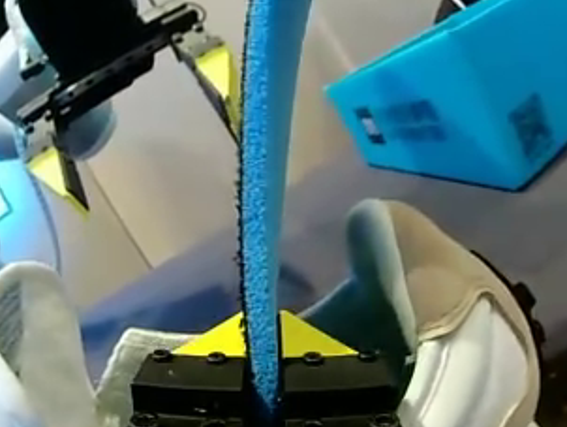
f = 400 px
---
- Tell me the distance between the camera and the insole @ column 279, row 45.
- Depth: 0.071 meters.
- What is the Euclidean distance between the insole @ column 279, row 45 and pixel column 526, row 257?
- Around 0.223 meters, point to point.
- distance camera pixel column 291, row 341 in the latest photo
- It's 0.100 meters away.
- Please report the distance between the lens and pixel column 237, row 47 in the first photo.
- 1.552 meters, roughly.
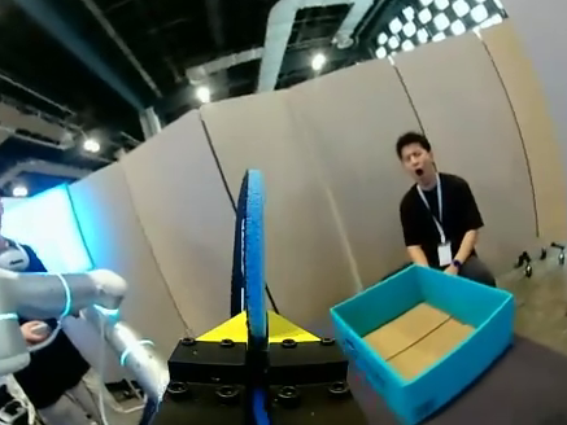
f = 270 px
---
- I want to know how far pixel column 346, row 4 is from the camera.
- 4.226 meters or so.
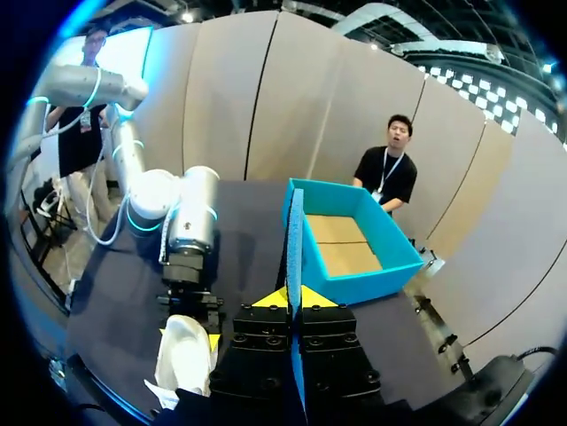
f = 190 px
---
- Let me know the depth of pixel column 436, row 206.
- Approximately 1.666 meters.
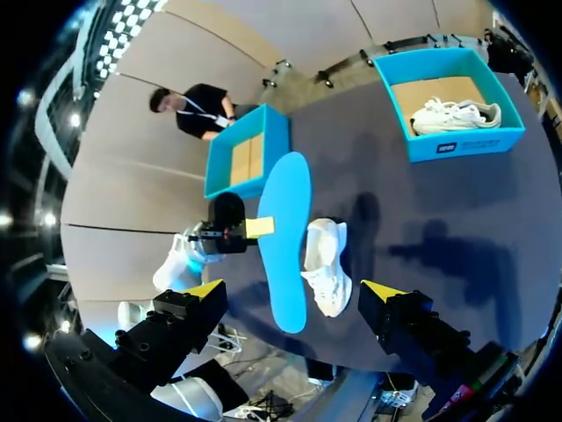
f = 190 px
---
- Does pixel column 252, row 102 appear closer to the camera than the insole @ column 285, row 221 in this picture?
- Nope.
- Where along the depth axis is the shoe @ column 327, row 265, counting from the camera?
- 0.409 meters.
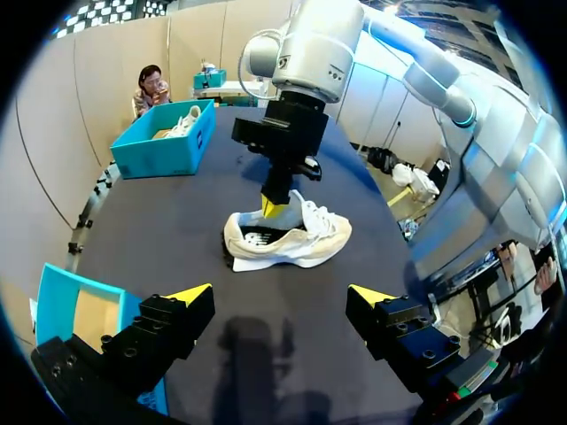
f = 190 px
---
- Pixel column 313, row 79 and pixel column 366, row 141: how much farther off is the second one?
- Around 2.098 meters deeper.
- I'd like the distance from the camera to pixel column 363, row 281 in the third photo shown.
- 0.347 meters.
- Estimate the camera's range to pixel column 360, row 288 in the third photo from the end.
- Close to 0.368 meters.
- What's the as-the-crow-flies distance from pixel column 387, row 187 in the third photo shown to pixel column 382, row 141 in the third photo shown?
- About 0.576 meters apart.
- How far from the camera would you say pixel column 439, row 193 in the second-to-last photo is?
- About 0.375 meters from the camera.
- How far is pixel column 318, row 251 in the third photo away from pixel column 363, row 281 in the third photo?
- About 0.114 meters apart.
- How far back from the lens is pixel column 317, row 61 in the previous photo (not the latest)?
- It's 1.307 meters away.
